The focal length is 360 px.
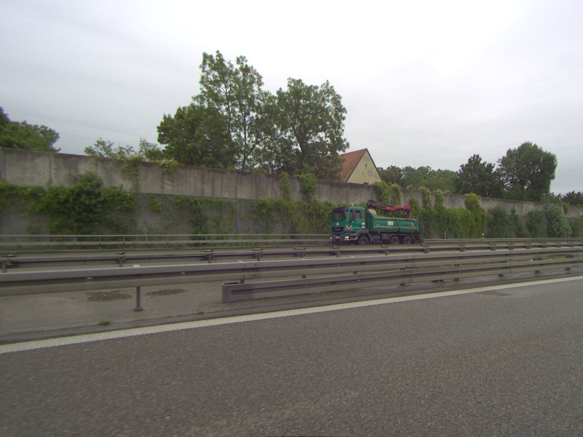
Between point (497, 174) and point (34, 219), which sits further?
point (497, 174)

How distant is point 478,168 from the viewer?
7134 cm

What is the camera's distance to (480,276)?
976 centimetres

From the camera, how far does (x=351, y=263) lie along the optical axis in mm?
7548

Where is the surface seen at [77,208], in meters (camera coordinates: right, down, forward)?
(-13.55, -0.61, 23.36)

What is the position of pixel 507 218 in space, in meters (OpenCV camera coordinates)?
(32.64, 0.05, 52.85)

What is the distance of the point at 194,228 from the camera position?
2731 centimetres

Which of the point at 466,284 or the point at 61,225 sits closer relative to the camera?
the point at 466,284

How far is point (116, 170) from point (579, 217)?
76.4 metres

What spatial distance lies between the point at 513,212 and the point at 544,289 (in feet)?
178

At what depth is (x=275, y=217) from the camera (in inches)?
1240

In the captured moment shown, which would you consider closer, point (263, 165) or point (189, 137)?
point (263, 165)

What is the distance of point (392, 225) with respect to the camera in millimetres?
27665

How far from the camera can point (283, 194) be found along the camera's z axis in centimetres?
3251

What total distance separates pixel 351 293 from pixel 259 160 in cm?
2782

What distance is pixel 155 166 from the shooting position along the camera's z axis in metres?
26.7

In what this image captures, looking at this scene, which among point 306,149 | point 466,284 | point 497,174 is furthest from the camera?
point 497,174

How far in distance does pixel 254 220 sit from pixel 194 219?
4.98 meters

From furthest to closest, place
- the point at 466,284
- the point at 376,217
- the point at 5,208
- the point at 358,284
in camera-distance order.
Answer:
the point at 376,217
the point at 5,208
the point at 466,284
the point at 358,284

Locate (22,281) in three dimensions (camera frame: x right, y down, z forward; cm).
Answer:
(-362, 82, 498)

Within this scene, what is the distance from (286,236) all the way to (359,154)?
20.2m

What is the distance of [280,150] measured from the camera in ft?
121

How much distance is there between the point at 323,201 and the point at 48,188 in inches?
834
